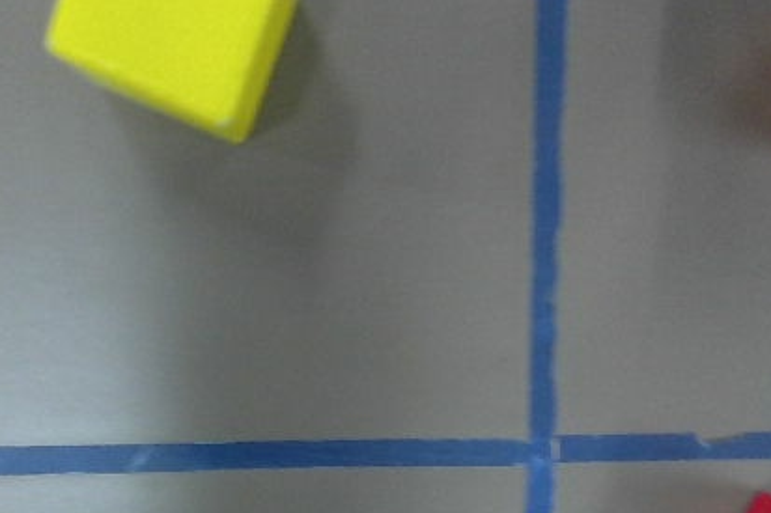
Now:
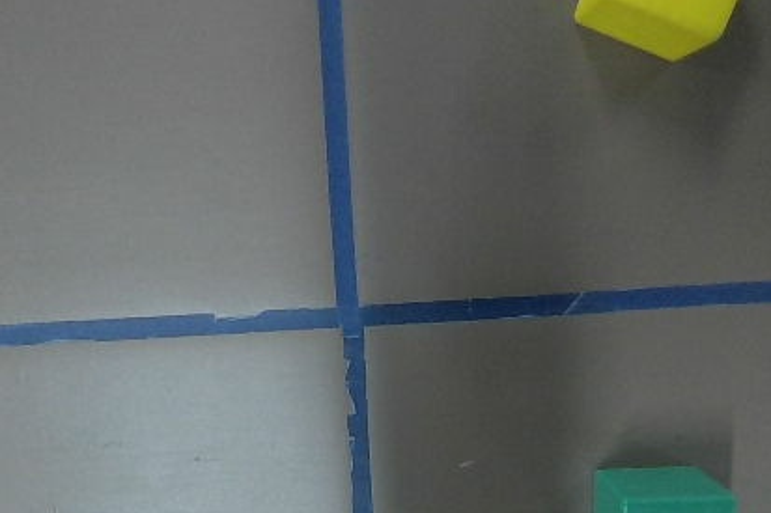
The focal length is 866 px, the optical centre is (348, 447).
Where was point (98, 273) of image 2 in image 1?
out of view
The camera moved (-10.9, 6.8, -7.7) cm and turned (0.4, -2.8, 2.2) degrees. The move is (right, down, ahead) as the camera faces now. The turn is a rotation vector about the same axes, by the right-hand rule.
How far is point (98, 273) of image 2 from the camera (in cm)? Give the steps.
Match in image 1: out of view, so can't triangulate
Depth ≈ 39.8 cm
